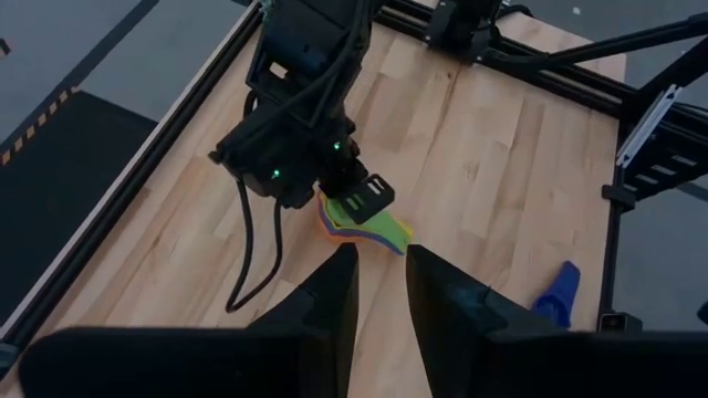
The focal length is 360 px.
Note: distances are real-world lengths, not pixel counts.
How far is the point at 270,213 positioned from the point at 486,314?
510mm

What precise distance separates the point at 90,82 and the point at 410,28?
1.639 m

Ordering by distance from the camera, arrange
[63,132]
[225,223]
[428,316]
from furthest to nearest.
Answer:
1. [63,132]
2. [225,223]
3. [428,316]

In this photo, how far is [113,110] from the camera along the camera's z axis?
5.066ft

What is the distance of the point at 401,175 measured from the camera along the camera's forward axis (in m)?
0.603

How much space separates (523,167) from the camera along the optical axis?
0.639 metres

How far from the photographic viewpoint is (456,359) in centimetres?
7.2

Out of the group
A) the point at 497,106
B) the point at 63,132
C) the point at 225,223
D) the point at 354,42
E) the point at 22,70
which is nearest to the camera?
the point at 354,42

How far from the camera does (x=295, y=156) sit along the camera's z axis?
1.094 ft

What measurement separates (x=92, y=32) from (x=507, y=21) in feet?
6.360

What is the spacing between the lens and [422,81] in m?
0.685

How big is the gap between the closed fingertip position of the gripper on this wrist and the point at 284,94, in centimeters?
23.0

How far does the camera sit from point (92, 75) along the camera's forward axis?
165.6 centimetres

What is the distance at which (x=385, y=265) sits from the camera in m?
0.542

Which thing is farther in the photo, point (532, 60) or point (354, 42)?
point (532, 60)

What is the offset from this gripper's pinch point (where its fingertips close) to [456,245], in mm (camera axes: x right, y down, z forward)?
(148, 49, 458)

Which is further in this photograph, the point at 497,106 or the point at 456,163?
the point at 497,106

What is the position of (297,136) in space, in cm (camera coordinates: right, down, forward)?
(-5.2, -5.8, 31.4)

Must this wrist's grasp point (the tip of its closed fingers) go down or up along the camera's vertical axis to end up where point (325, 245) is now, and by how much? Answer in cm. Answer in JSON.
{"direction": "down", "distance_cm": 4.6}

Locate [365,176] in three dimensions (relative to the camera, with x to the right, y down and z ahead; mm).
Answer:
(11, -31, 416)

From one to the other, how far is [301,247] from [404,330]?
0.192 meters

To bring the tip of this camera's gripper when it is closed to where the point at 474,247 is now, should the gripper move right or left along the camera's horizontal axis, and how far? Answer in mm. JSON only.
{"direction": "right", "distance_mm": 178}

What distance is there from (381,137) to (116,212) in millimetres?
426

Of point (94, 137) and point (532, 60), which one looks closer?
point (532, 60)

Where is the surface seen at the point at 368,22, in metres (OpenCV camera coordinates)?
(0.010, -0.140, 0.277)

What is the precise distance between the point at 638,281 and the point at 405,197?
5.164 ft

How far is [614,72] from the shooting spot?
0.744 meters
